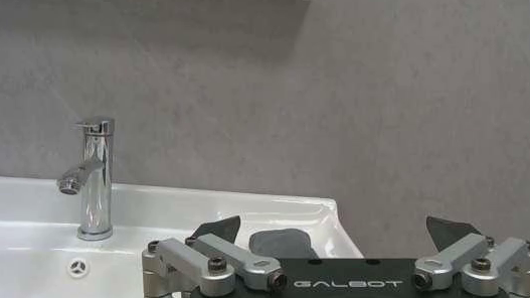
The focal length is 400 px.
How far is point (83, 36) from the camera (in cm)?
65.7
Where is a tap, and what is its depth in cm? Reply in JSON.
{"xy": [79, 176], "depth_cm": 52.9}
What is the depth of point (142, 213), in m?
0.68
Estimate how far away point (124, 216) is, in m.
0.67
